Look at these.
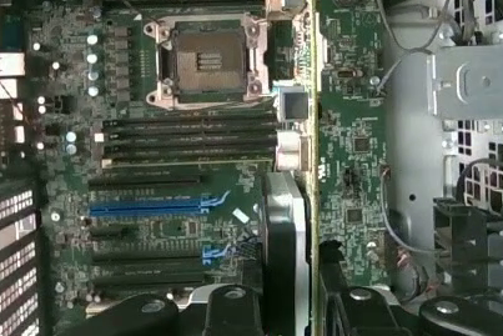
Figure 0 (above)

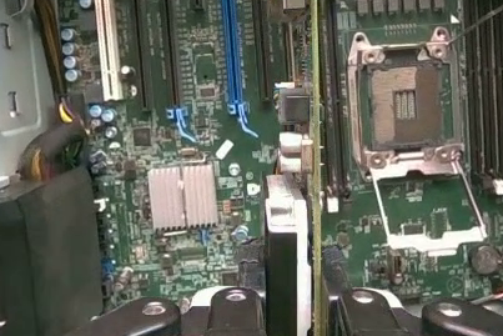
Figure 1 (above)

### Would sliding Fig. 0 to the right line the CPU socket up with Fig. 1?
yes

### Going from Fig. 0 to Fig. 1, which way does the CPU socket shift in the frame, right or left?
right

